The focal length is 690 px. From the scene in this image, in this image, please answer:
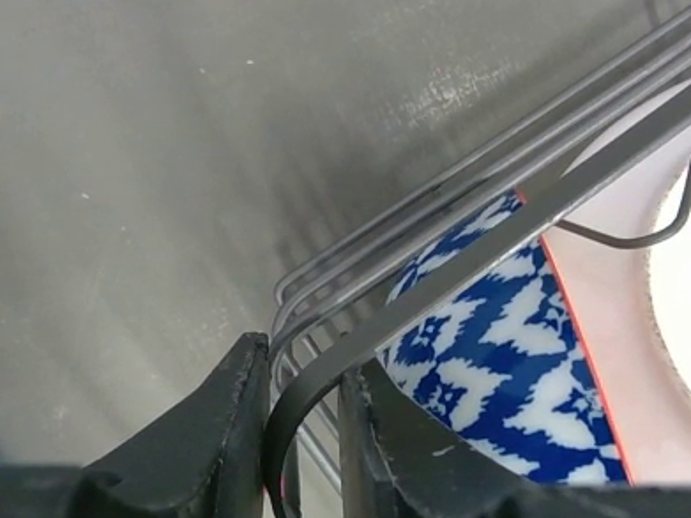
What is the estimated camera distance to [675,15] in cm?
24.5

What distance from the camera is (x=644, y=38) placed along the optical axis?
243 mm

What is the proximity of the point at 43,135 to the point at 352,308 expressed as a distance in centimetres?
11.4

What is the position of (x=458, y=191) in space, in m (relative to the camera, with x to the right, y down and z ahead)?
(0.038, -0.023, 0.239)

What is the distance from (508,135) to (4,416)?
192 millimetres

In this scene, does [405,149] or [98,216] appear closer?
[98,216]

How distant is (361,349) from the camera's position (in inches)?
5.16

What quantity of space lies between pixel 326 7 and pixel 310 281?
0.087m

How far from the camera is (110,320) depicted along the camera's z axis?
0.219 m

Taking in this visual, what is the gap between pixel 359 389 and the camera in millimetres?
108

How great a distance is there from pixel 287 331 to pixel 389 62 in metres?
0.093

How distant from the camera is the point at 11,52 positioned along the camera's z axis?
0.190 meters

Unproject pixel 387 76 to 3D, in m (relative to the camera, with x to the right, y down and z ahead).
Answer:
(0.013, -0.058, 0.223)

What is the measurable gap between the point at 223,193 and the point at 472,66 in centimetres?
9.2

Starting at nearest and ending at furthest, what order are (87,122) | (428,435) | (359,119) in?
1. (428,435)
2. (87,122)
3. (359,119)

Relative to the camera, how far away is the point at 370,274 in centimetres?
23.8

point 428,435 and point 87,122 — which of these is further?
point 87,122

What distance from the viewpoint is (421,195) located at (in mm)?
237

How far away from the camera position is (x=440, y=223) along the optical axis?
239 mm

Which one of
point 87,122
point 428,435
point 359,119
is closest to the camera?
point 428,435

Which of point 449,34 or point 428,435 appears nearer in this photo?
point 428,435

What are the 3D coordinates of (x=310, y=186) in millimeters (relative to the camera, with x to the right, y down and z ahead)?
(-12, -24, 226)

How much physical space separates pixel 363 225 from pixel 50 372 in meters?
0.114
